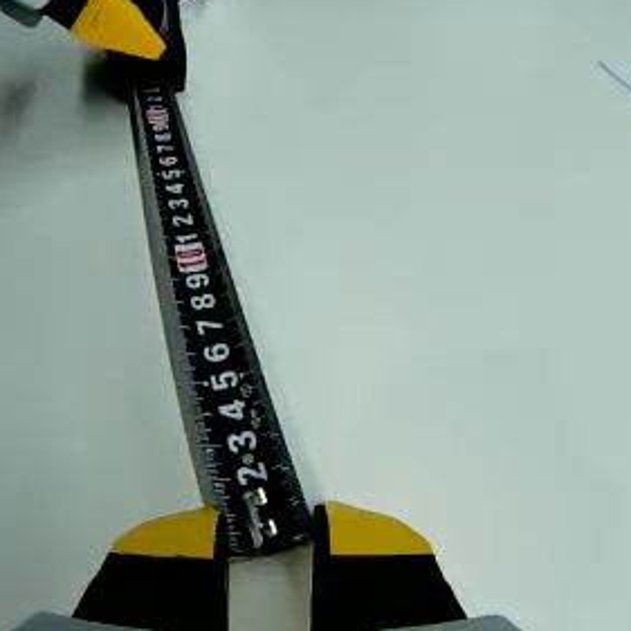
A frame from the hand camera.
In the real world, how wide is the tape measure seen at [245, 459]?
(a) 0.024 meters (b) 0.007 meters (c) 0.013 meters
(a) 0.024 meters
If I'm looking through this camera, how far away is the tape measure seen at [245, 459]?
(a) 0.119 meters (b) 0.253 meters
(a) 0.119 meters
